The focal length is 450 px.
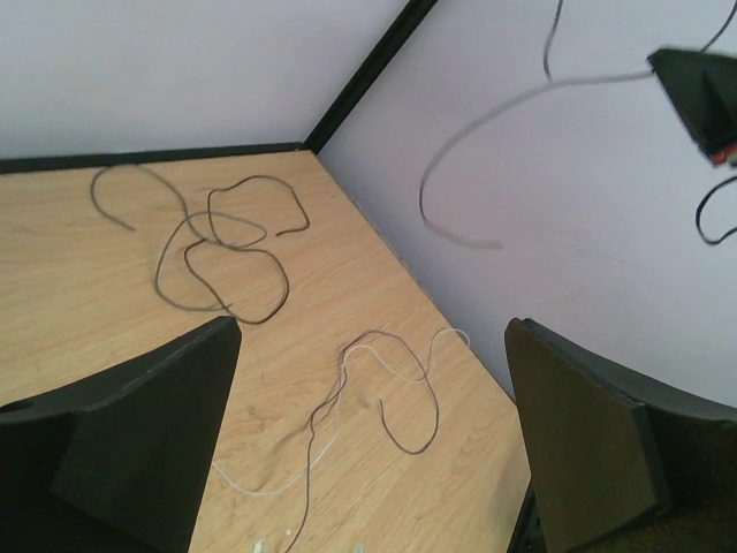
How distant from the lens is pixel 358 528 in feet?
1.582

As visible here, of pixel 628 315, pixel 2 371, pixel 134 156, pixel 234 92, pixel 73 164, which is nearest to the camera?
pixel 2 371

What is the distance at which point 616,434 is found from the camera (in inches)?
3.17

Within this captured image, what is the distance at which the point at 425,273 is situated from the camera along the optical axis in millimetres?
920

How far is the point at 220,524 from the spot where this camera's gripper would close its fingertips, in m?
0.346

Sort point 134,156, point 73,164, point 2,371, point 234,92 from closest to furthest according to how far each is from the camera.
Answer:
point 2,371, point 73,164, point 134,156, point 234,92

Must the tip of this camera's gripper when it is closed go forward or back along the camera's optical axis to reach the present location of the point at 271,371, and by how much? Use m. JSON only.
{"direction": "forward", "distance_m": 0.381}

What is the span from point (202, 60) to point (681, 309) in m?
0.789

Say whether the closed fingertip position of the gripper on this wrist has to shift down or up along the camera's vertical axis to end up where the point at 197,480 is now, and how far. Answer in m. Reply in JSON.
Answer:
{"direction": "down", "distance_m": 0.035}

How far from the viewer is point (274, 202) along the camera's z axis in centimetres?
71.9

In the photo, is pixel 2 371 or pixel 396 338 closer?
pixel 2 371

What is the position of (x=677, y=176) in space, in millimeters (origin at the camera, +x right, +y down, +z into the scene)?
(456, -148, 659)

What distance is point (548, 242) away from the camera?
780mm

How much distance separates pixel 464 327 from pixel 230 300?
51.5 cm

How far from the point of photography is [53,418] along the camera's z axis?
0.065m

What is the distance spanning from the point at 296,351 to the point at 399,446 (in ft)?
0.597

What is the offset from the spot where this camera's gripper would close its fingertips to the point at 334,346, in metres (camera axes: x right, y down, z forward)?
(-0.041, 0.076, 0.470)

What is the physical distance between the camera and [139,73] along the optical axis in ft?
1.700

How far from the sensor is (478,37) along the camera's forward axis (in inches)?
29.23

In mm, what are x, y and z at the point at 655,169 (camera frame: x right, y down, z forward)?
(431, -161, 670)

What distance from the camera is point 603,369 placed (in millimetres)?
96

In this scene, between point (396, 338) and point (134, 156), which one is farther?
point (396, 338)

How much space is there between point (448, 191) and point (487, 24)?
0.921ft

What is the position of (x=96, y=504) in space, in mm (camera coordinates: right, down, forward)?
(-46, 38, 74)

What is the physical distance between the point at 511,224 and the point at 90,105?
0.651m

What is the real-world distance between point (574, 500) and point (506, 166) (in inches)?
29.44

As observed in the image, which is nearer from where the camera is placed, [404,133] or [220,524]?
[220,524]
